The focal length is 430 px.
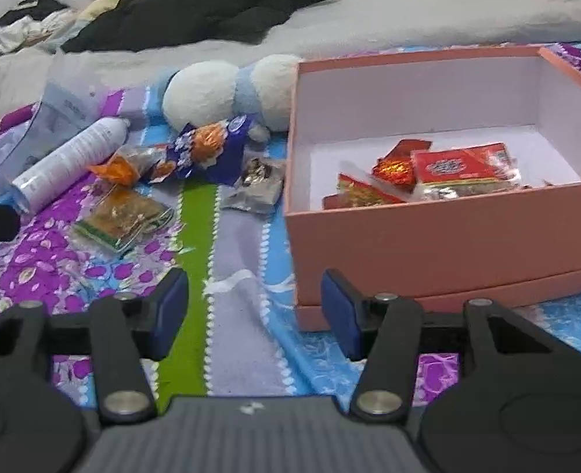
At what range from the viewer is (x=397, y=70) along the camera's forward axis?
486 millimetres

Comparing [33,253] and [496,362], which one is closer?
[496,362]

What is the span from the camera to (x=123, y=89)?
2.227 feet

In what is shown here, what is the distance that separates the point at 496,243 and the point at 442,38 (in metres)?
0.57

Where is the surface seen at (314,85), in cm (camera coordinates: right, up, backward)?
(3.1, 18.3, -50.3)

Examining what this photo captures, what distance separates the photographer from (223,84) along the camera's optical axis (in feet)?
1.80

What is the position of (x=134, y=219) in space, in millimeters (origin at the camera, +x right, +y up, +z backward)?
(-176, 16, -465)

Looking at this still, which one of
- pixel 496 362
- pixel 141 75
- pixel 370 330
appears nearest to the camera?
pixel 496 362

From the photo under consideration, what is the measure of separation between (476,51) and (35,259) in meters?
0.58

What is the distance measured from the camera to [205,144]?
49.1cm

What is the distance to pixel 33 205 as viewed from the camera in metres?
0.50

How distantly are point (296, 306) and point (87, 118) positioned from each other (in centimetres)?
47.8

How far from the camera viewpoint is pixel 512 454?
1.85 inches

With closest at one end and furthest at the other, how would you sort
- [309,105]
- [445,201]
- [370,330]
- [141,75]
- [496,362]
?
[496,362]
[370,330]
[445,201]
[309,105]
[141,75]

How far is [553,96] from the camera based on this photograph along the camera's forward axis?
0.45 meters

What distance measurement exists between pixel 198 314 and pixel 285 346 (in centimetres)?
9.0

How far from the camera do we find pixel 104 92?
635 mm

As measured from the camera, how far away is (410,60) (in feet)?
1.56

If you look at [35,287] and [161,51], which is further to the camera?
[161,51]

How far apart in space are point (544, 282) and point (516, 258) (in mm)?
44

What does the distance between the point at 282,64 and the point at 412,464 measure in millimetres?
539

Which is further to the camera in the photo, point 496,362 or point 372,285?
point 372,285

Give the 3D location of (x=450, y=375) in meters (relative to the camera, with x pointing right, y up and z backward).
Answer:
(0.110, -0.098, -0.273)
